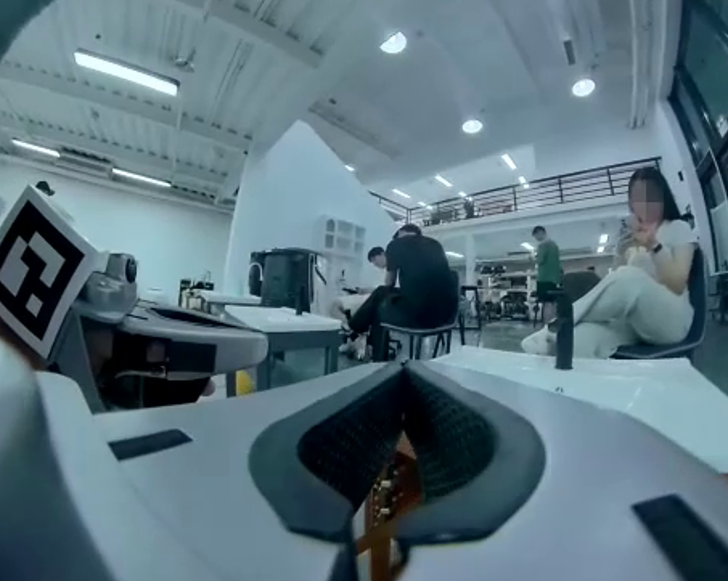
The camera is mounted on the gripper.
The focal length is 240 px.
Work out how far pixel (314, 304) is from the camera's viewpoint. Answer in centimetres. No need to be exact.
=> Close to 289cm.
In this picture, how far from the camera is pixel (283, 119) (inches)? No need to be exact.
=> Roughly 87in.
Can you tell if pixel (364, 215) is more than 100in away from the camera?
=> Yes.
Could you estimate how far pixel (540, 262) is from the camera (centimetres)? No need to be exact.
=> Roughly 272cm from the viewpoint.
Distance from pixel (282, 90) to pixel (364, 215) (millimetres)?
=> I'd say 2923mm.
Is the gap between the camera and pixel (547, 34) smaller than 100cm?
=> No.
